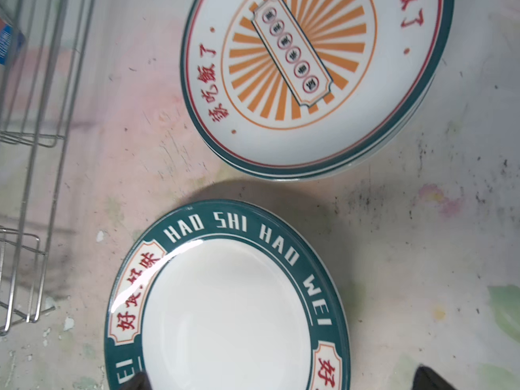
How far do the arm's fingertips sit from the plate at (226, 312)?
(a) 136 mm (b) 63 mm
(a)
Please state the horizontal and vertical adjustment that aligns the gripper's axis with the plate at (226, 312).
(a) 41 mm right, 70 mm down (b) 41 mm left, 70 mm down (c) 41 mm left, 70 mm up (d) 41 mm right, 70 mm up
(b)
